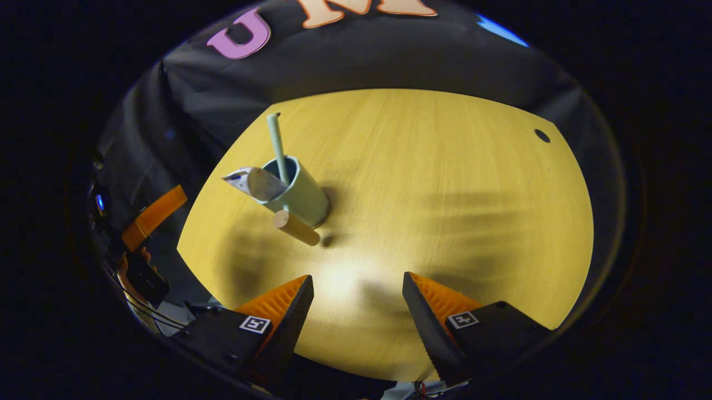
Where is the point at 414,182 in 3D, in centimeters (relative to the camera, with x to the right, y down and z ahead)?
(9.2, -4.0, 27.0)

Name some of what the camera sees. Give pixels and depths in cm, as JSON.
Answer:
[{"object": "toothbrush", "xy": [276, 145], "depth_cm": 19.7}, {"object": "cup", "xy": [298, 194], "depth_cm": 20.1}, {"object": "desk", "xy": [445, 194], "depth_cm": 24.6}]

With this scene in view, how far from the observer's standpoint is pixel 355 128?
1.204 ft

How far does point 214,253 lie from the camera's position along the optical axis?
299mm

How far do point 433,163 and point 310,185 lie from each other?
20.4 centimetres

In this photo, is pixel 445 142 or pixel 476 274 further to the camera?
pixel 445 142

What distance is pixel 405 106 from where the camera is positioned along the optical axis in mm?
371

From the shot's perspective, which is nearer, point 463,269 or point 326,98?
point 463,269

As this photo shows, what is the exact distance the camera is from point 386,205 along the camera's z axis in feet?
0.866

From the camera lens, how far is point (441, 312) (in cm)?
7.8

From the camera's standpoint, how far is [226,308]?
9.11 inches

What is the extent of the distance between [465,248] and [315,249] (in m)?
0.219

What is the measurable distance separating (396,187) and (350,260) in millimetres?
143

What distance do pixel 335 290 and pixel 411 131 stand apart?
35.1cm

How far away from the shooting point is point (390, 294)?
203mm

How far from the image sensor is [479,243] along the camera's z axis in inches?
7.86

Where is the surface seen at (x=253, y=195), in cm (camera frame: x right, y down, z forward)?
(-10.3, -1.0, 15.9)

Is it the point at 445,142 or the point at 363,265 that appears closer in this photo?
the point at 363,265
